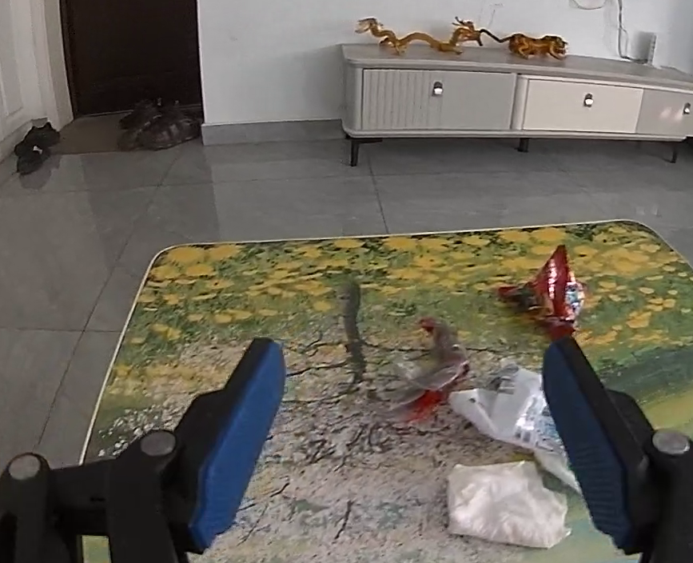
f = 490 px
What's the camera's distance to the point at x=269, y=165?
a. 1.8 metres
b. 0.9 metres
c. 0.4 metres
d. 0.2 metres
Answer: a. 1.8 metres
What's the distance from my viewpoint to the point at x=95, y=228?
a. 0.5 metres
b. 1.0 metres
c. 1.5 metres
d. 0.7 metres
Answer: c. 1.5 metres
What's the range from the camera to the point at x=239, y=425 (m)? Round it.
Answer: 0.1 metres.
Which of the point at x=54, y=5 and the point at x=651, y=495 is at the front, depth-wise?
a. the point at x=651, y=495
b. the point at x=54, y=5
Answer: a. the point at x=651, y=495
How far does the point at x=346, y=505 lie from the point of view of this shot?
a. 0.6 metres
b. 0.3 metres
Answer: b. 0.3 metres
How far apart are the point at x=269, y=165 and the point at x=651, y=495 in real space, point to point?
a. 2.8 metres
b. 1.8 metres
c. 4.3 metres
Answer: b. 1.8 metres
